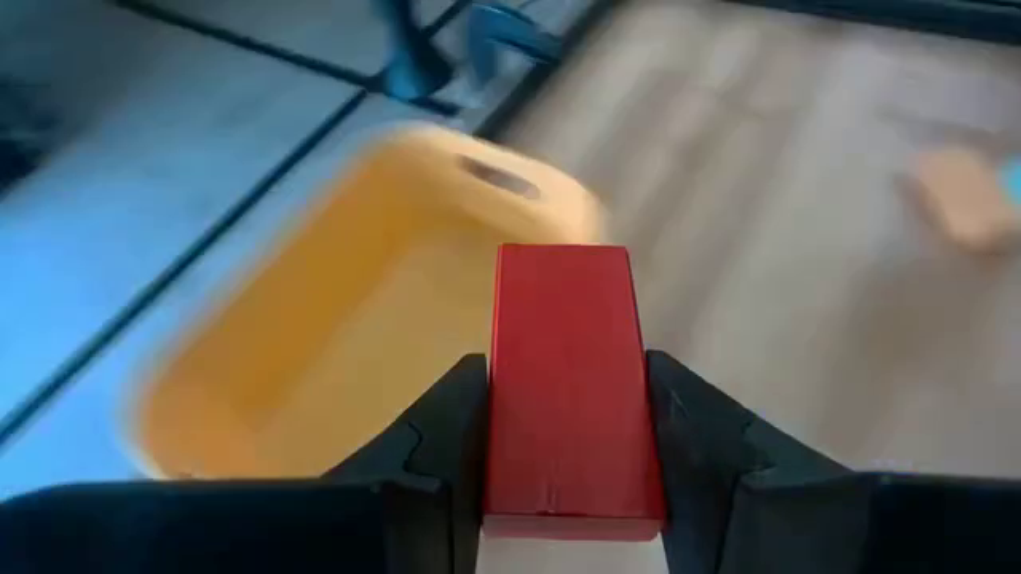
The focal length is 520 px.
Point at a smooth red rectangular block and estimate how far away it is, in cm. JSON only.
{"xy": [568, 383], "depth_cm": 9.2}
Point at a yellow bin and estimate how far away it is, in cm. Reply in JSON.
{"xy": [319, 334], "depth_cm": 27.9}
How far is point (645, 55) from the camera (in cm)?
39.8
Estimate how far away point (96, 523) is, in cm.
3.5
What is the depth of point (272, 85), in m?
2.150
